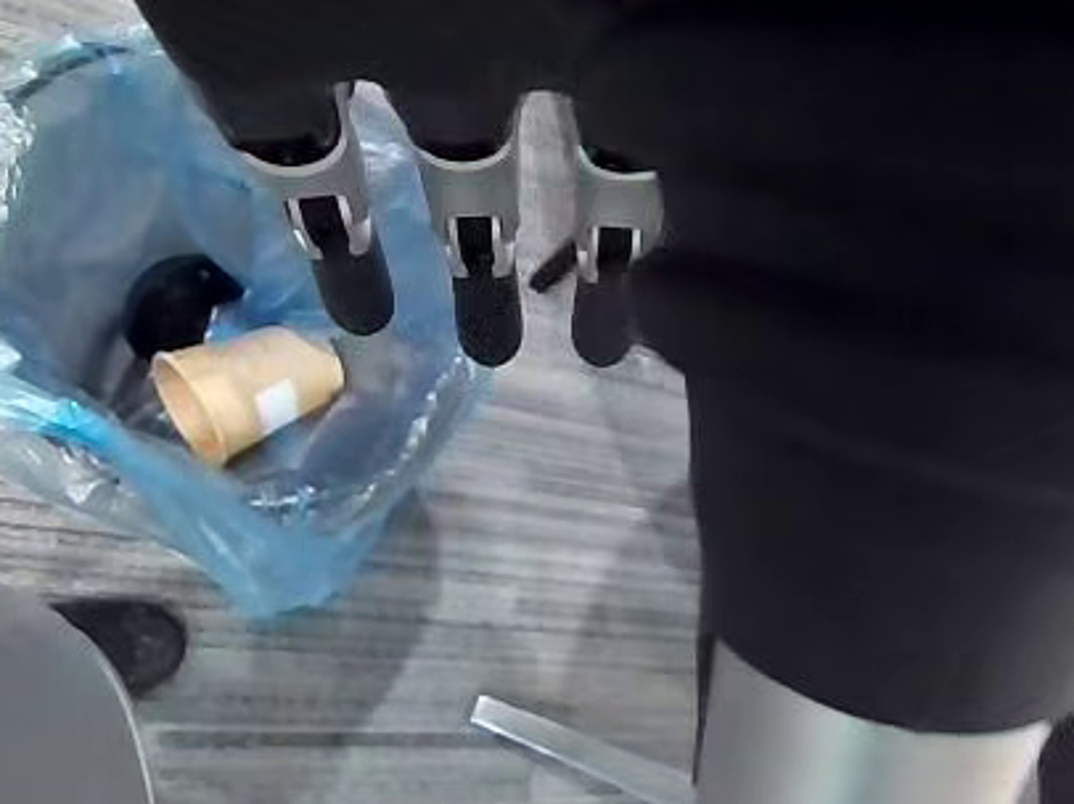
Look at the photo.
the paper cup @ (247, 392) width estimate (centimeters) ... 6.5
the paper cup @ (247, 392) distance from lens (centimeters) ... 53.2
